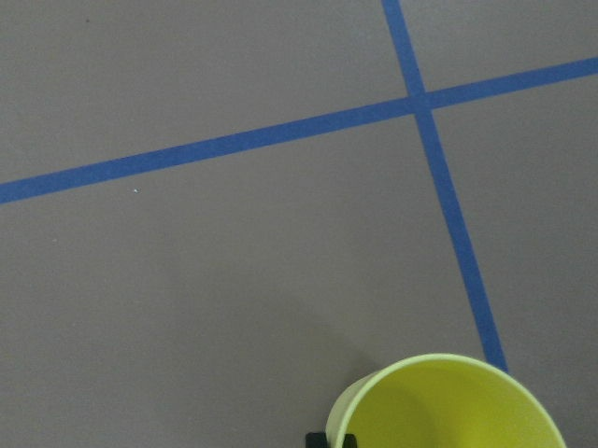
Is the distance from the camera to point (465,56) greater than the distance to point (310,407)?
=> yep
Say the depth of point (446,25). (Unit: centimetres) No need to be exact. Reply in plain English.
=> The camera is 25 centimeters from point (446,25).
What distance is there between point (229,422) and point (253,246)? (Unit: centimetres) No need to be exact. Reply in plain English.
=> I get 9 centimeters.
Does point (338,70) sit beyond the 50 centimeters mark from the camera?
=> nope
What depth does the camera see point (229,422) at? (Unit: centimetres) No need to be exact. Reply in plain English.
=> Around 21 centimeters.
How far is point (275,125) from me, looking through this camera? (Unit: centimetres) No need to be exact. Reply in plain English.
=> Maybe 24 centimeters.
How far is point (253,246) from me, looking through this camera? (Unit: centimetres) No need to be exact. Reply in plain English.
=> About 23 centimeters.
